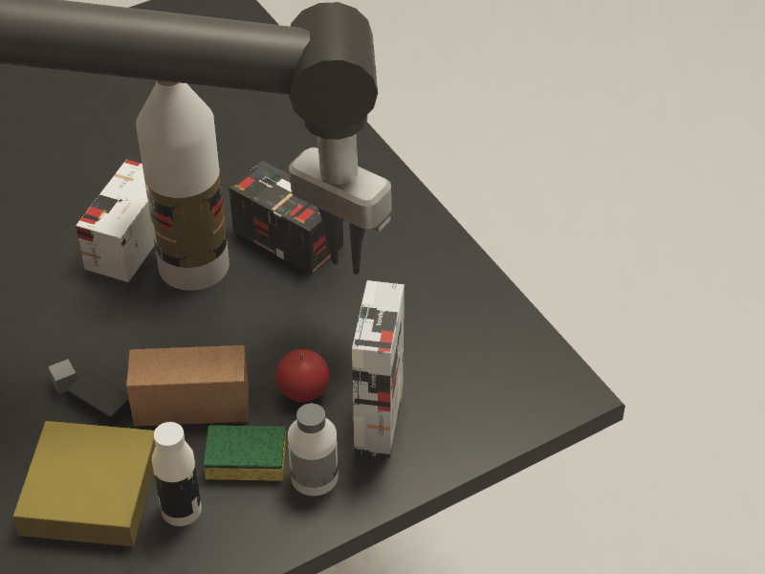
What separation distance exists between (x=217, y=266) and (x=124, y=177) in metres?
0.167

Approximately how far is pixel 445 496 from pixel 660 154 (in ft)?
5.393

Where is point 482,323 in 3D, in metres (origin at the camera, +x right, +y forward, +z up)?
(0.120, 1.795, -0.044)

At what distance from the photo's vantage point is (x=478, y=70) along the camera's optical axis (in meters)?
3.299

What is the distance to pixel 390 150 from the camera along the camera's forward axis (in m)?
2.011

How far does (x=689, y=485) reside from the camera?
2527mm

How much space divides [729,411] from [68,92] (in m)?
1.280

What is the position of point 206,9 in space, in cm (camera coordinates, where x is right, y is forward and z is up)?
(-26.3, 223.1, 41.4)

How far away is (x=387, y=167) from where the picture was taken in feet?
6.519

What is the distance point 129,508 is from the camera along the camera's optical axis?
156.7 cm

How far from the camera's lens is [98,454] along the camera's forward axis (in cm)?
161.5

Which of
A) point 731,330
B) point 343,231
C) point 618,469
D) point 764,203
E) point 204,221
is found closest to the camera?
point 204,221

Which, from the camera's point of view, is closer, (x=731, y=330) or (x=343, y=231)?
(x=343, y=231)

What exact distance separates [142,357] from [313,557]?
0.299m

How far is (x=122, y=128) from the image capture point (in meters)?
2.043

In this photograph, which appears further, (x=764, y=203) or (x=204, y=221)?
(x=764, y=203)

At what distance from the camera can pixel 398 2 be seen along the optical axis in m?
3.473
